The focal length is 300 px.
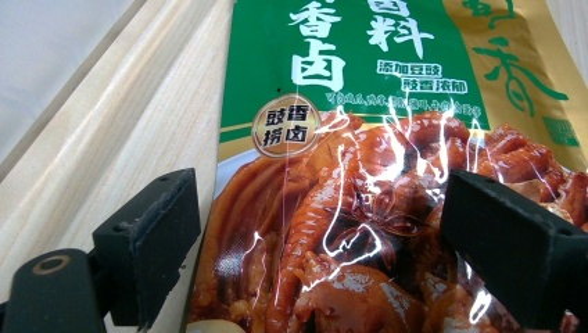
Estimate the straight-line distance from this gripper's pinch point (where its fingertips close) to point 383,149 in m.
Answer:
0.026

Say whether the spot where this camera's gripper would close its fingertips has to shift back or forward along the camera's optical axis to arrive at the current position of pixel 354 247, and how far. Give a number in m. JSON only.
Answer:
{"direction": "back", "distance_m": 0.024}

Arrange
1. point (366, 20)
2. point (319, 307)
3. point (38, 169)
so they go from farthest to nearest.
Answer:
point (366, 20) > point (38, 169) > point (319, 307)

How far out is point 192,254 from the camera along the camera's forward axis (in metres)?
0.087

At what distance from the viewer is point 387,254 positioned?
0.090 m

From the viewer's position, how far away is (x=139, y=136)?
0.112m

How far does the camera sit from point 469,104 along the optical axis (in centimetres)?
11.4

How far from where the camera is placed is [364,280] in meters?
0.085

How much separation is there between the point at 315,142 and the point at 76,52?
96mm

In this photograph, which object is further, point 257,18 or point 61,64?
point 257,18

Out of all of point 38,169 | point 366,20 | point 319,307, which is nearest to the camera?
point 319,307

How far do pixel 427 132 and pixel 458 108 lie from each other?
0.018 metres

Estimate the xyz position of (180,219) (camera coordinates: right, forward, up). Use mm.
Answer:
(-29, 77, -14)

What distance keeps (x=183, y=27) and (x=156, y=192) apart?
9.5 centimetres

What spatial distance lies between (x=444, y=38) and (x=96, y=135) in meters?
0.148

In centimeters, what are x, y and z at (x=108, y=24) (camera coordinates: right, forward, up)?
(-7.6, 12.4, 5.9)

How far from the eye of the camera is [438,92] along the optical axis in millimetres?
114

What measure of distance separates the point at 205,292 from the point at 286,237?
0.029 meters

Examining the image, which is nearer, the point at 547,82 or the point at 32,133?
the point at 32,133

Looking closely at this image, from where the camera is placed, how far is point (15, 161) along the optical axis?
103mm

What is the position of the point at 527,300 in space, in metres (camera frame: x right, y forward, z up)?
(0.050, 0.064, -0.029)

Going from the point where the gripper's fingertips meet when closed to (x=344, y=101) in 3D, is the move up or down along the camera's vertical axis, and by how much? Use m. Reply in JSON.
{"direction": "up", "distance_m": 0.030}

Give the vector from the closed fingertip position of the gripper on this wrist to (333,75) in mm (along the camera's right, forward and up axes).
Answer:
(5, 2, 41)

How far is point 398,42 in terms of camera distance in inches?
4.91

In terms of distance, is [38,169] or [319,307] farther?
[38,169]

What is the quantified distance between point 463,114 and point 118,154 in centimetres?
12.8

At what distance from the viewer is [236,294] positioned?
87mm
